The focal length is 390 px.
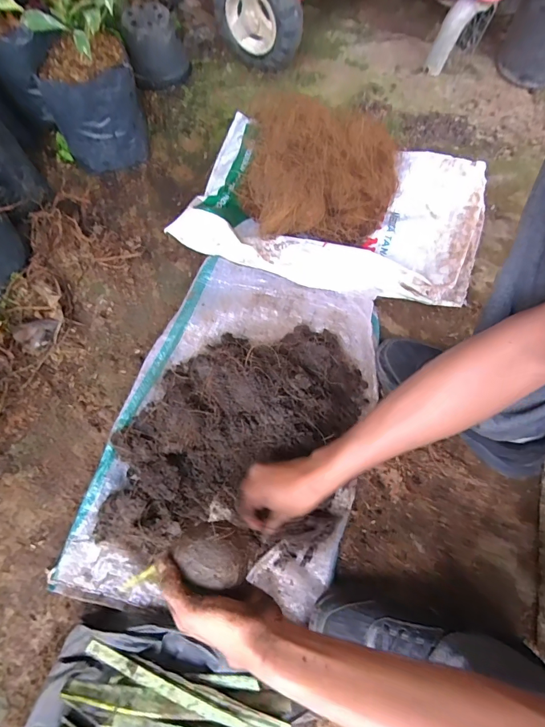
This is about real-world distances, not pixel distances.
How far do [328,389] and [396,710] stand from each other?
0.342 m

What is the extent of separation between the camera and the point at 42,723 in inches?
16.94

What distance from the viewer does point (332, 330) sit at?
61.5cm

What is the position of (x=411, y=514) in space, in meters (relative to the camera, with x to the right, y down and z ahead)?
(0.190, 0.205, 0.532)

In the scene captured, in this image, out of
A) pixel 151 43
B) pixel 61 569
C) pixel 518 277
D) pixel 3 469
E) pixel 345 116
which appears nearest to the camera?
pixel 518 277

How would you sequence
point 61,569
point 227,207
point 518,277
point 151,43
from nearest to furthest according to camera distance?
point 518,277
point 61,569
point 227,207
point 151,43

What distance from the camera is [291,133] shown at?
0.551 meters

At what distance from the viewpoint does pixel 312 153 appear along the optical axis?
55.1 centimetres

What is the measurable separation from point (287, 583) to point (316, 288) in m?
0.426

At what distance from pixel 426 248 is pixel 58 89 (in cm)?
62.7

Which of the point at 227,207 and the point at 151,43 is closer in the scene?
the point at 227,207

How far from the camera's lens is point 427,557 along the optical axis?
1.676ft

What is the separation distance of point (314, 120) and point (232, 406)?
1.347 ft

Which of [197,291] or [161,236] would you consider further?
[161,236]

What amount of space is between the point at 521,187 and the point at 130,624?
925mm

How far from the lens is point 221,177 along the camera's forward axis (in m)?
0.677

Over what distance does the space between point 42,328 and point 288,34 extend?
68.0 cm

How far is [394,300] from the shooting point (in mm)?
634

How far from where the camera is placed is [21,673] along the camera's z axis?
0.461 meters

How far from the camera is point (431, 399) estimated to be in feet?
1.163

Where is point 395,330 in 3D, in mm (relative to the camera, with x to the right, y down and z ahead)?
(196, -52, 619)

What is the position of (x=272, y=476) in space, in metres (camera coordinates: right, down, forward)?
(0.000, 0.127, 0.441)

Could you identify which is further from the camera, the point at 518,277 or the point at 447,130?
the point at 447,130
